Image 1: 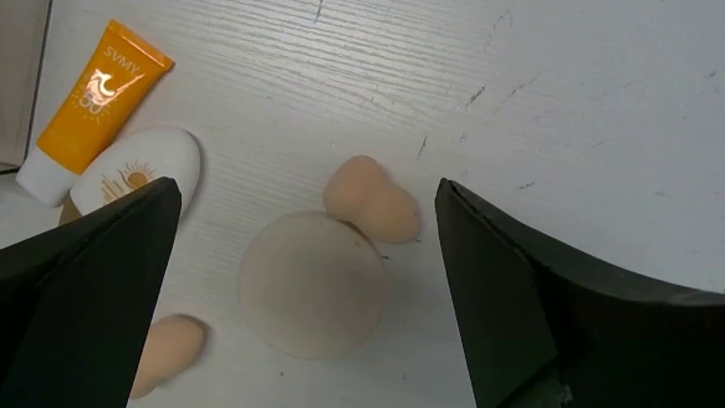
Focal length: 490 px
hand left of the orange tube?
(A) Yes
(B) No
B

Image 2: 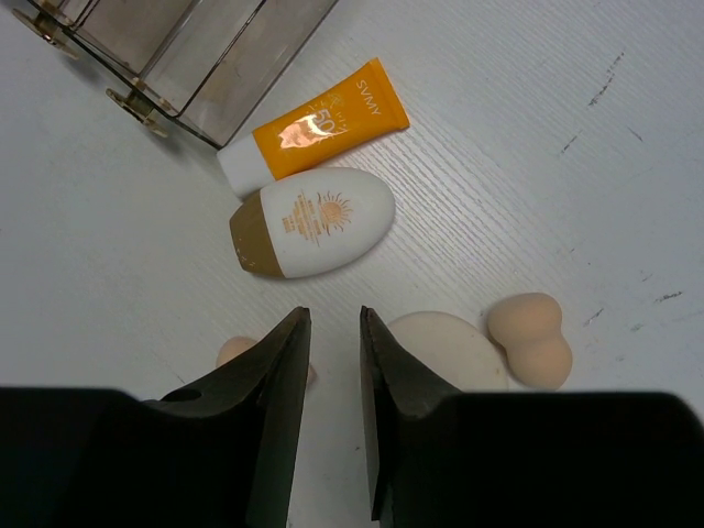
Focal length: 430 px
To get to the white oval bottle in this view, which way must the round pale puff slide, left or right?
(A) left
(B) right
A

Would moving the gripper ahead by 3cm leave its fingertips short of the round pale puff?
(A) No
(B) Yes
B

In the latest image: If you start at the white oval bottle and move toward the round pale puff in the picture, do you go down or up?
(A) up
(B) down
B

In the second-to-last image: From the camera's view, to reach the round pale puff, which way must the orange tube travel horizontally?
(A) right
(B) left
A

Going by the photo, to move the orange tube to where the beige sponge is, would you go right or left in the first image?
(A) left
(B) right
B

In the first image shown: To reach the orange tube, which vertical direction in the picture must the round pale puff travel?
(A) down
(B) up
B

